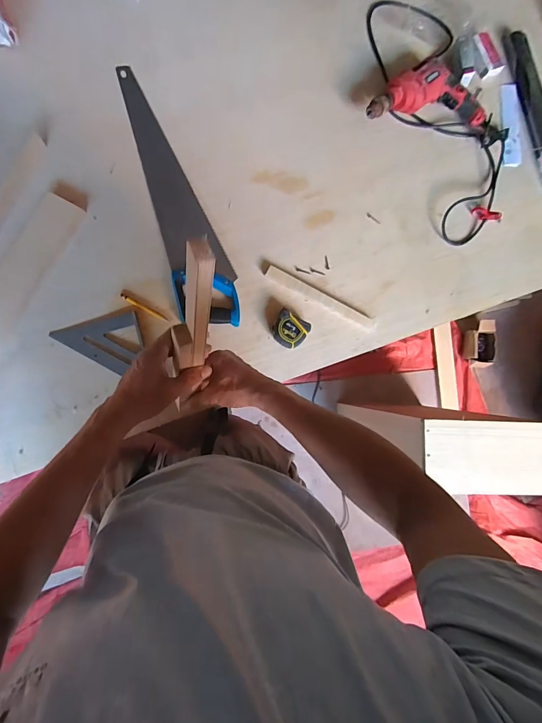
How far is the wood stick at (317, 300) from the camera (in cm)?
77.6
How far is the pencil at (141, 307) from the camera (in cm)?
73.5
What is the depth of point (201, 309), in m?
0.390
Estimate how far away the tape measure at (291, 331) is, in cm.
74.4
